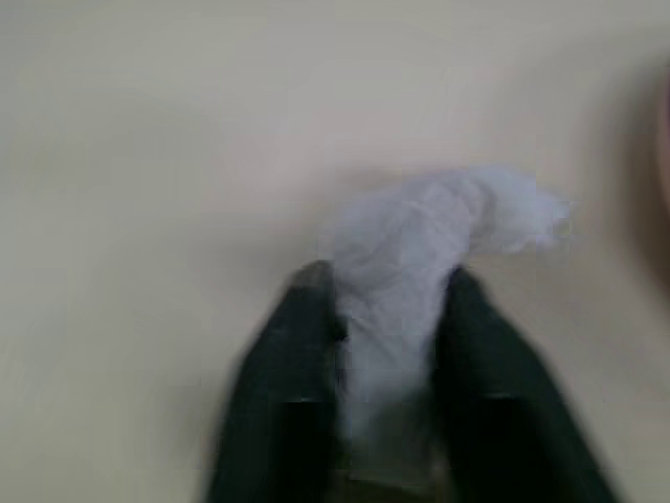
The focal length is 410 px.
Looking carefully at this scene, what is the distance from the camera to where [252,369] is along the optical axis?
0.205ft

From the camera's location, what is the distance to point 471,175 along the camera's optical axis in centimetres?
8.7

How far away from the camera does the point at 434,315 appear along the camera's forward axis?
0.231ft

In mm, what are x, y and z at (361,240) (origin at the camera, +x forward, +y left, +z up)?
(83, -6, 2)

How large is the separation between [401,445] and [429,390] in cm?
1.0

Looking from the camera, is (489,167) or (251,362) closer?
(251,362)

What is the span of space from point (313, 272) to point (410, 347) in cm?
2.4

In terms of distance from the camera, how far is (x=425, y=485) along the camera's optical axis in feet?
0.227

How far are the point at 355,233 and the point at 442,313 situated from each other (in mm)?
25

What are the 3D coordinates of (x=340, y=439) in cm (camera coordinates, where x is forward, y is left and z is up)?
(6.4, -0.1, -2.9)

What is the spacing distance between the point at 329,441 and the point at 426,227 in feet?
0.132

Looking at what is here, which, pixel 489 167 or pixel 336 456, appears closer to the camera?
pixel 336 456

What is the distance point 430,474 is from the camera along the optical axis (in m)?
0.069

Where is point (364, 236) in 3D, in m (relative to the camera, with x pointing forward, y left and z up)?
(0.083, -0.007, 0.003)

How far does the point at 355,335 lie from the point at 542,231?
4.6 centimetres

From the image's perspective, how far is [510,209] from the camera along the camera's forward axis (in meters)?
0.086

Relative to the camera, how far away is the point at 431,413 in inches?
2.74

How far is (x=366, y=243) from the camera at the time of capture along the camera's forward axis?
0.267 ft

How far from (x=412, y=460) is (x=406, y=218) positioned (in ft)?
0.139

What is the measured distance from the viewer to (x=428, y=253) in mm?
74
